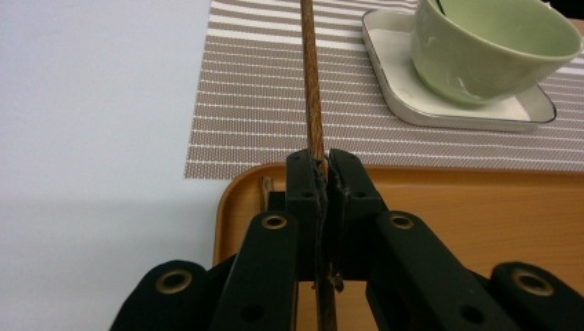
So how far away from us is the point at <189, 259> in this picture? From the viewpoint of this photo, the point at <189, 259> is 0.150 m away.
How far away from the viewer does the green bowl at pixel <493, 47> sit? Seen from the camera, the green bowl at pixel <493, 47> lies at a depth of 0.191 m.
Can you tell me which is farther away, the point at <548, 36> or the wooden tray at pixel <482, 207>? As for the point at <548, 36> and the wooden tray at pixel <482, 207>, the farther away is the point at <548, 36>.
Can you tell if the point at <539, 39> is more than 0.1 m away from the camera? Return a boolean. True
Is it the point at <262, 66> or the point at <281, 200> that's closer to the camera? In this photo, of the point at <262, 66> and the point at <281, 200>, the one closer to the camera is the point at <281, 200>.
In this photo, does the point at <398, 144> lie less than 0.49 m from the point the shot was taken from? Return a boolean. True
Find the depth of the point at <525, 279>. From the lens, the point at <525, 279> is about 0.058 m away.
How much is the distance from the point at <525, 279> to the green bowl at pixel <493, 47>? From the point at <525, 279> to the green bowl at pixel <493, 47> it is 0.186 m.
